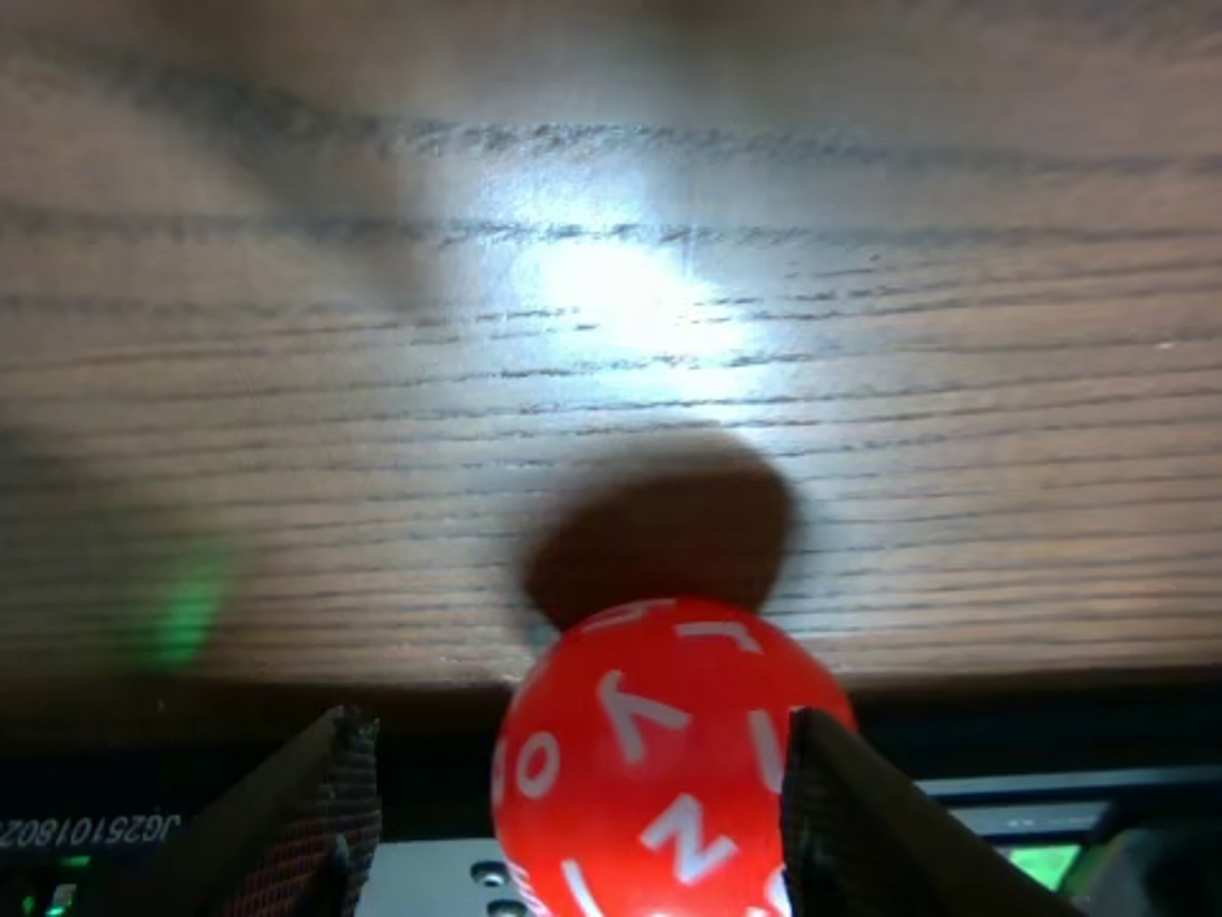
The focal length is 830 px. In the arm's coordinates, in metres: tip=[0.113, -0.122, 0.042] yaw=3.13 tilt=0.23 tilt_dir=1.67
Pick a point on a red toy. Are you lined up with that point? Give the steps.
Red toy: at (642, 737)
Spot straight below the gripper: (555, 451)
Offset right in the image ≈ 0.012 m
Offset up in the image ≈ -0.021 m
Image right, in the arm's axes = (cos(yaw), sin(yaw)) = (cos(3.13), sin(3.13)) = (-1.000, 0.012)
Image up, in the arm's axes = (-sin(yaw), cos(yaw)) = (-0.012, -1.000)
Move = offset right × image right + offset up × image up = 0.012 × (-1.000, 0.012) + (-0.021) × (-0.012, -1.000) = (-0.012, 0.021) m
Goal = tip + move = (0.113, -0.122) + (-0.012, 0.021) = (0.101, -0.101) m
Distance to move = √((-0.012)² + 0.021²) = 0.024 m
Lined up (within 0.02 m)? 0.024 ≥ 0.02, so no
